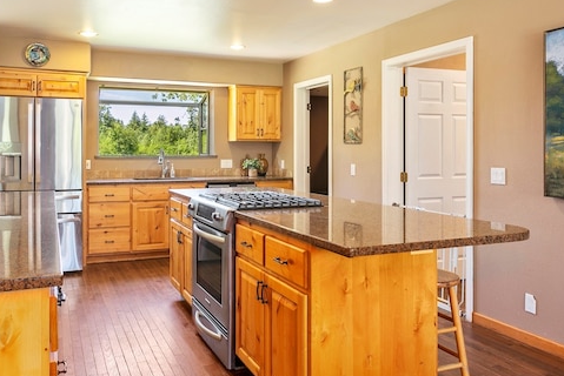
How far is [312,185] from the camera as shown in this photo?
7.41 metres

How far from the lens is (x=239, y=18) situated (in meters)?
4.01

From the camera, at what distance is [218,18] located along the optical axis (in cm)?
399

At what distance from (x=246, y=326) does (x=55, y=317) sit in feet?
4.07

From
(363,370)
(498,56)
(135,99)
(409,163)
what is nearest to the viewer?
(363,370)

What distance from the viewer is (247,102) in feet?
19.8

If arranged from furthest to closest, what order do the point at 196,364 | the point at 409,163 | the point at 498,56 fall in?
the point at 409,163
the point at 498,56
the point at 196,364

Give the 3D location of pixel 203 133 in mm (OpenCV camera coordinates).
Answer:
(-1046, -725, 6271)

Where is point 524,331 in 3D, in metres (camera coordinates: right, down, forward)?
(1.53, 0.91, 3.20)

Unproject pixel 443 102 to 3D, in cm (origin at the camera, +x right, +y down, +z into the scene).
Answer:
(143, -76, 436)

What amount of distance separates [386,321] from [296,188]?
3.97m

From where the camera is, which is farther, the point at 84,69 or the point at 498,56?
the point at 84,69

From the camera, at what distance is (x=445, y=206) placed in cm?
441

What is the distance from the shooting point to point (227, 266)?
261 centimetres

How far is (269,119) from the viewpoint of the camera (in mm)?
6151

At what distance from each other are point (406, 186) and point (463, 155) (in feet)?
2.06

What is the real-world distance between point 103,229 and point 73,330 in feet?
6.64

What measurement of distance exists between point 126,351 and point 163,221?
255cm

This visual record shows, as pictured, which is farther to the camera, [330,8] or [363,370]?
[330,8]

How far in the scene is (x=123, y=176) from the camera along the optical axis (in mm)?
5691

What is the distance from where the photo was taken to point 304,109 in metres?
5.91

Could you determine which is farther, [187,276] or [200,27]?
[200,27]

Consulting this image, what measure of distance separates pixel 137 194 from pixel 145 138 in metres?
1.01
